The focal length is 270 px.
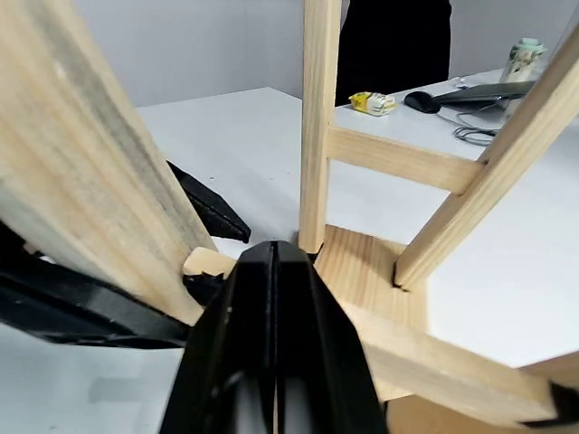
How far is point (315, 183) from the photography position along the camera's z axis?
0.23 meters

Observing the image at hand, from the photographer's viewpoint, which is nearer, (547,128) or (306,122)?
(547,128)

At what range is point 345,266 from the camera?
280mm

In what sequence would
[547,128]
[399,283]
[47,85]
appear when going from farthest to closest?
1. [399,283]
2. [547,128]
3. [47,85]

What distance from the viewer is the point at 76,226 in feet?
0.22

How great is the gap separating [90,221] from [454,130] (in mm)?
711

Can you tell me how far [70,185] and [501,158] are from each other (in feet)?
0.71

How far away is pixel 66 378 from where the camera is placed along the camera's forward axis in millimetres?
201

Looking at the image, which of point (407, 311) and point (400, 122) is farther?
point (400, 122)

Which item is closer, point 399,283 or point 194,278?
point 194,278

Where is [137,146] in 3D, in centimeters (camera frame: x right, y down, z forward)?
(-4.1, -2.5, 7.8)

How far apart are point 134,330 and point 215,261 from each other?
0.03 metres

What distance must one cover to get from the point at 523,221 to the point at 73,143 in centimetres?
47.3

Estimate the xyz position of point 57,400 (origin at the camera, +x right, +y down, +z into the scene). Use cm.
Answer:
(-15.8, 11.8, 19.1)

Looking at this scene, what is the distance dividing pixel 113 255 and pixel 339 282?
21.6 cm

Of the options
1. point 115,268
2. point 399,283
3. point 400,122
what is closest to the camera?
point 115,268

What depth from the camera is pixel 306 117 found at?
0.664 feet

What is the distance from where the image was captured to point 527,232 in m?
0.35

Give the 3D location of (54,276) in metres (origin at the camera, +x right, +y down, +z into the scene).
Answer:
(-0.065, 0.012, 0.079)

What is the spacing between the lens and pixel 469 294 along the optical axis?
0.27m

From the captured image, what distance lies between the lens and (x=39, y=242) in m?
0.07

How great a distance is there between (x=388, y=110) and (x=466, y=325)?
22.68 inches

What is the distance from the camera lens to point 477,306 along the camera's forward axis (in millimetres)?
260
